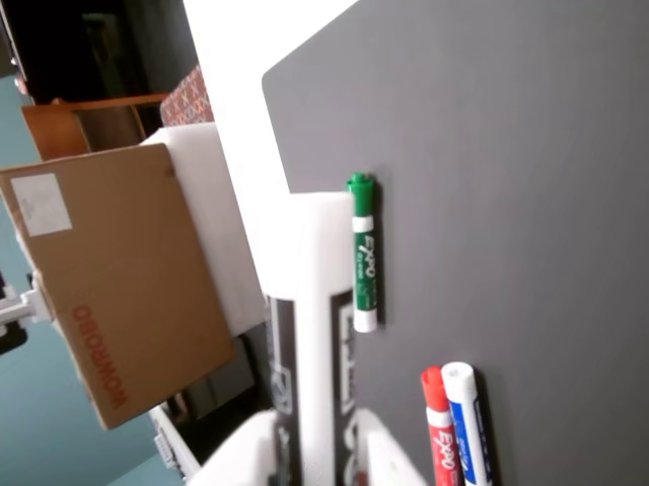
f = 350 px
[request] Distance from camera: which is greater, point (402,136) or point (247,162)?
[reply] point (247,162)
[request] From where this photo was taken, how far away is point (476,333), in cm? Leave out the unit.
[reply] 21
[request] How far does point (83,20) sit from point (476,333), in cm? Leave out the unit.
[reply] 364
[request] Tell me the distance from the camera to point (424,424). Give it in cm. Leave out the unit.
[reply] 28
